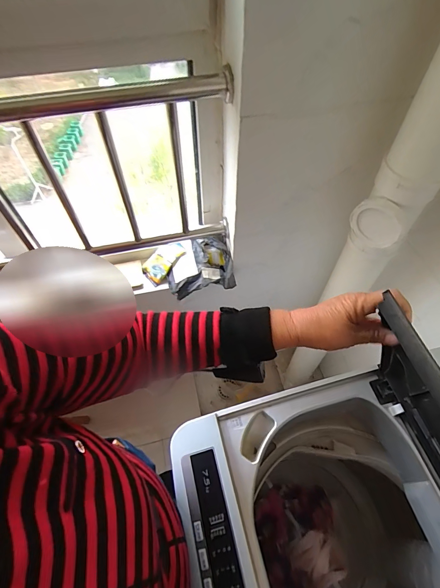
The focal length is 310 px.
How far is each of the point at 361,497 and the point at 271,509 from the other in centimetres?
27.3

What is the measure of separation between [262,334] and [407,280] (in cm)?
55.2

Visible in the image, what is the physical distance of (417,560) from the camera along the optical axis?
71.2 cm

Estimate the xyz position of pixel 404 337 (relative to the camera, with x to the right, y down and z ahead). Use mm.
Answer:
(182, 43, 309)

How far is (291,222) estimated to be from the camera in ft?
2.720

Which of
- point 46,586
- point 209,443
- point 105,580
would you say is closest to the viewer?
point 46,586

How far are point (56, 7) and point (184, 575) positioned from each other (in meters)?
0.846

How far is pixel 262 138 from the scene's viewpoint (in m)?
0.636

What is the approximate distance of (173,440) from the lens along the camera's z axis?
1.865ft

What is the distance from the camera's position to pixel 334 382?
59.4 cm

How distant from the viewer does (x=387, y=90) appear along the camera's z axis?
571 mm

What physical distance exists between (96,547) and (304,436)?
511 millimetres

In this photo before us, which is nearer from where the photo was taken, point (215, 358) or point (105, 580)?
point (105, 580)

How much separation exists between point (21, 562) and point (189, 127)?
2.349 ft

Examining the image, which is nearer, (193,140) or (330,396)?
(330,396)

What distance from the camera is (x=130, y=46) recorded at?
1.866ft

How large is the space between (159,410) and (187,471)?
1099mm

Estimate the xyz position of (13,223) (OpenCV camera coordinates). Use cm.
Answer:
(-47.8, -16.3, 72.5)

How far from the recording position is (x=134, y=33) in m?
0.551

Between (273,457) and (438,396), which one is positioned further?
(273,457)

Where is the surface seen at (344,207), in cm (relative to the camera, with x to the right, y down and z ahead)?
(31.2, -21.6, 78.8)

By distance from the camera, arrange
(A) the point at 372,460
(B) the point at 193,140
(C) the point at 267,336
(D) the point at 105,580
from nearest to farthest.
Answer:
(D) the point at 105,580 → (C) the point at 267,336 → (A) the point at 372,460 → (B) the point at 193,140

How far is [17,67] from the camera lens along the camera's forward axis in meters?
0.566
